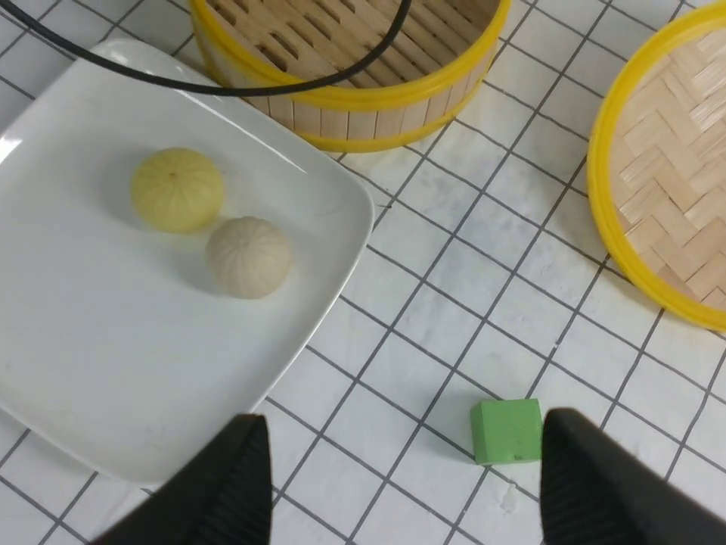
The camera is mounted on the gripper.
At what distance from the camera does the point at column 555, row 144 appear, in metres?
0.500
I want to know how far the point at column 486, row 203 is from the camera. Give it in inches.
18.9
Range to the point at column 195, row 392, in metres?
0.418
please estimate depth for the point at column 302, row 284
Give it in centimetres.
44.4
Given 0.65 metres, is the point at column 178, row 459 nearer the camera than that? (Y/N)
Y
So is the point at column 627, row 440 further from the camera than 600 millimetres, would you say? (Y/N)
N
